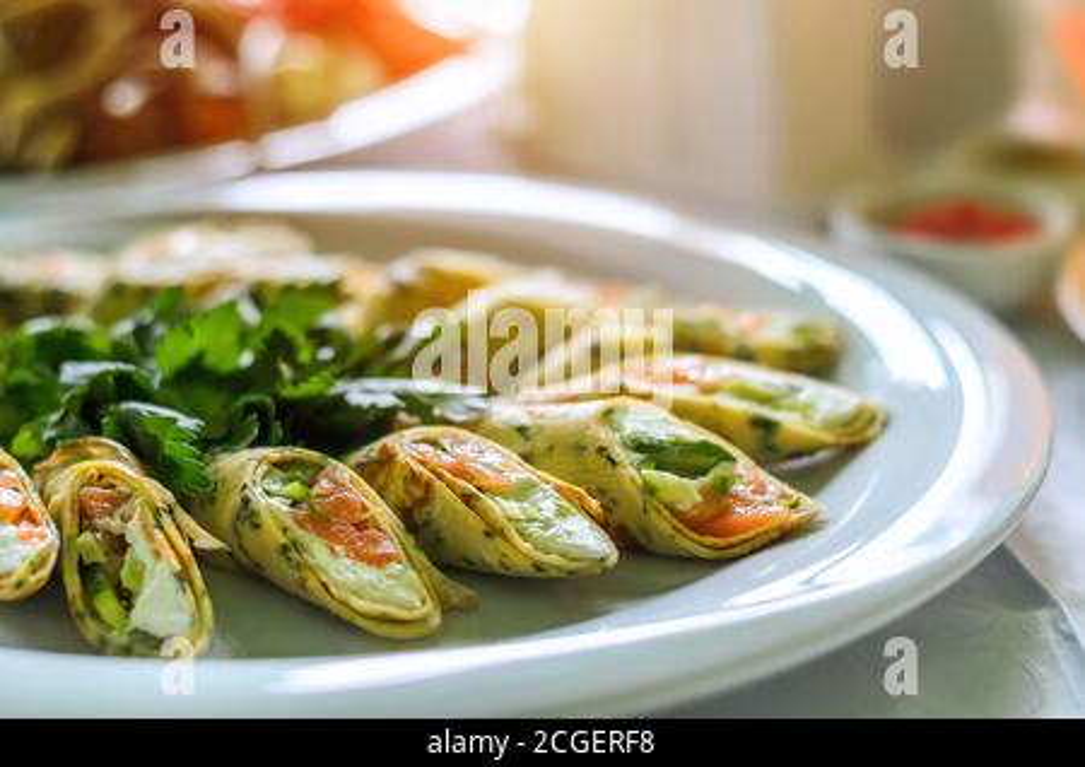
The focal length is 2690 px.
Between the red sauce in bowl @ (965, 223) and pixel (8, 618), the object deeper in the scene is the red sauce in bowl @ (965, 223).
From where the picture was taken, pixel (425, 97) is about 93 cm away.
For pixel (131, 490) versus the small white bowl @ (965, 259), the deeper object is the small white bowl @ (965, 259).
Looking through the camera, pixel (878, 587) is about 62 cm away.
